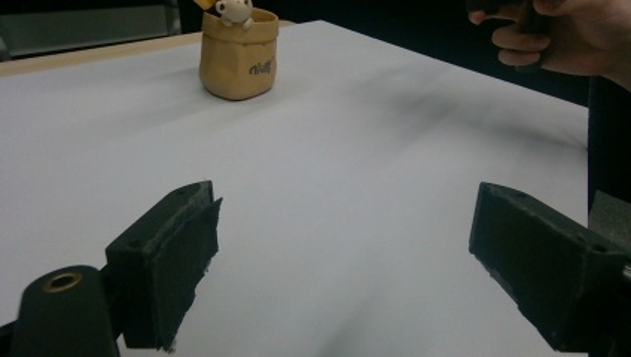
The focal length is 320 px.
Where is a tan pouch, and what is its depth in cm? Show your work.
Pixel: (237, 63)
Endpoints: (236, 99), (239, 25)
Size in the image = √((239 - 236)² + (99 - 25)²) = 74 px
True size ≈ 7.1 cm
Depth = focal length · true size / size in the image = 320 · 7.1 / 74 = 30.7 cm
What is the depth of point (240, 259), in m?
0.192
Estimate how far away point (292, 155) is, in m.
0.282
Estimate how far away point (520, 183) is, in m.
0.303
